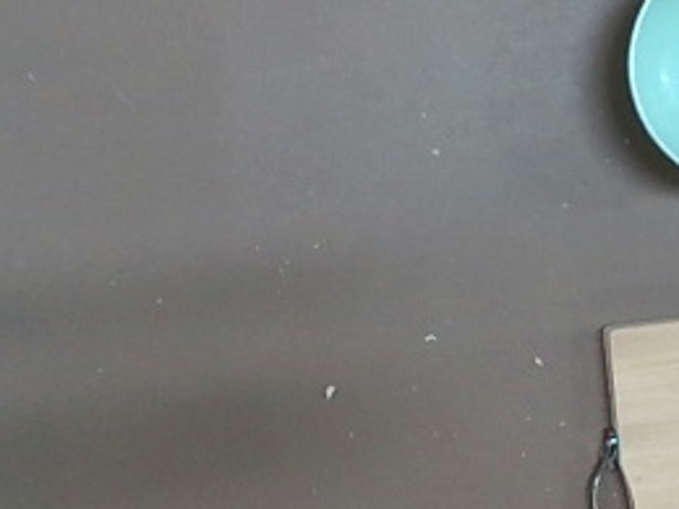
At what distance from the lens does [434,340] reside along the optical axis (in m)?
0.592

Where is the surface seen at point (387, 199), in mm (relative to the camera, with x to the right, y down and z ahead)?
(28, -32, 585)

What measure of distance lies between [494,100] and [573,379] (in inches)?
6.66

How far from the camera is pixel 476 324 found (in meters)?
0.590

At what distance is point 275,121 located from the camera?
1.914 feet

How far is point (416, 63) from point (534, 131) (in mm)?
78

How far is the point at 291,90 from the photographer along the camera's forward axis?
0.581 metres

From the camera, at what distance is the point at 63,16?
583mm

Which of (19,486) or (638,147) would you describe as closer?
(638,147)

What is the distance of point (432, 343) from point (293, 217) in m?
0.109

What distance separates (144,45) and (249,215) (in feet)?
0.377

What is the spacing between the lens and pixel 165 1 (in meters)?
0.579

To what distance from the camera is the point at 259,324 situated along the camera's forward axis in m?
0.596

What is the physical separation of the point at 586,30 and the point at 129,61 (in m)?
0.264

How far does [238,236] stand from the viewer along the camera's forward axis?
0.591 metres

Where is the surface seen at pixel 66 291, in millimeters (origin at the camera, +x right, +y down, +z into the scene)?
(-159, 21, 600)

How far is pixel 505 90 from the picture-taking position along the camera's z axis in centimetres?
57.5

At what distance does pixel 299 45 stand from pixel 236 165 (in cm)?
7.8

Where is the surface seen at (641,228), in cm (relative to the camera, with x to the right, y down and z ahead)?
(17.5, -1.5, 57.9)
